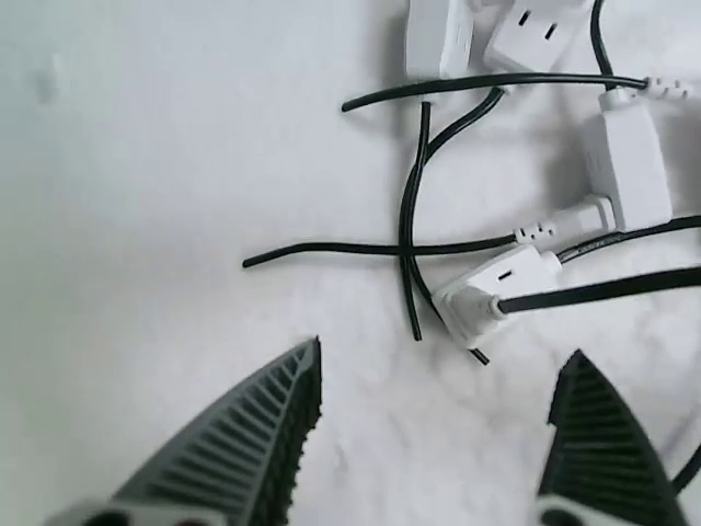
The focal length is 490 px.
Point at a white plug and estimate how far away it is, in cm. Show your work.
Position in the image: (524, 271)
Edges: (446, 326), (553, 255)
Apparent size = √((553 − 446)² + (326 − 255)²) = 128 px
True size ≈ 5.6 cm
Depth = focal length × true size ÷ apparent size = 490 × 5.6 ÷ 128 = 21.4 cm
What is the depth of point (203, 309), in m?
0.245
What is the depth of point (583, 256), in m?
0.225
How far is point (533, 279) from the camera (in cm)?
21.4
